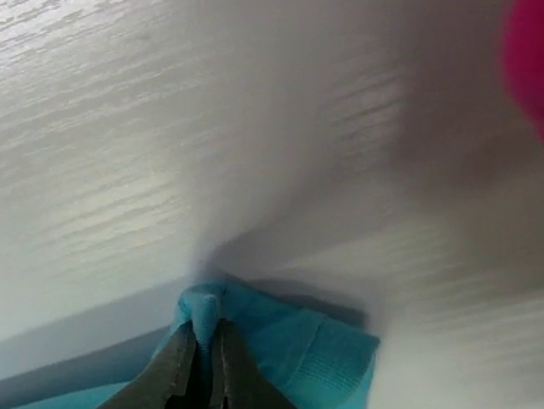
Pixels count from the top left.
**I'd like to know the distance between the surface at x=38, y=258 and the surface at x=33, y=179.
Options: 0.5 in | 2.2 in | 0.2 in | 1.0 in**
1.0 in

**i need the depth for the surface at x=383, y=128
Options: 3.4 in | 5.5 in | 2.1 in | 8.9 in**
5.5 in

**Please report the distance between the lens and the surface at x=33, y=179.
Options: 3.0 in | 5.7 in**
5.7 in

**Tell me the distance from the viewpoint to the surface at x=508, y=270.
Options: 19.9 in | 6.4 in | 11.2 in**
6.4 in

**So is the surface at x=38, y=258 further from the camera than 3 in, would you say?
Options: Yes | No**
Yes

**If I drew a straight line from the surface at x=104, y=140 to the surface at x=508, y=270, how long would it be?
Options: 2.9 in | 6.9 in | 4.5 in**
4.5 in

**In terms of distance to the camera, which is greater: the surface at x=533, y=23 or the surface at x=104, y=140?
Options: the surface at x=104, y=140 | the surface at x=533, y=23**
the surface at x=104, y=140

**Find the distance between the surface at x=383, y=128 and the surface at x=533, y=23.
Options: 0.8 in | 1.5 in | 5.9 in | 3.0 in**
1.5 in

